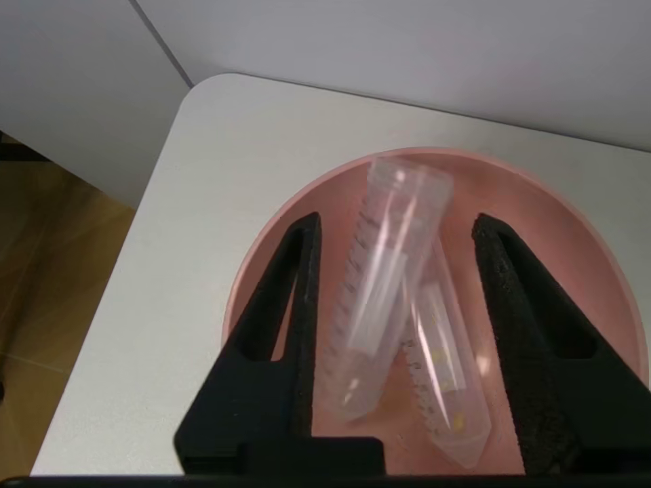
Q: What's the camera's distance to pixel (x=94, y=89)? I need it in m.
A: approx. 0.365 meters
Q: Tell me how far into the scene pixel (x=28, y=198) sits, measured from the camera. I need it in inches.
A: approx. 46.8 inches
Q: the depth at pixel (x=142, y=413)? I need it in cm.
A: approx. 23.8 centimeters
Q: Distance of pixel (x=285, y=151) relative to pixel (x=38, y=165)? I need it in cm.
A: approx. 120.1 centimeters
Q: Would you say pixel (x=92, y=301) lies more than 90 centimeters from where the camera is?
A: yes
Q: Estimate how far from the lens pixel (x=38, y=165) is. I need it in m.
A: approx. 1.208 meters
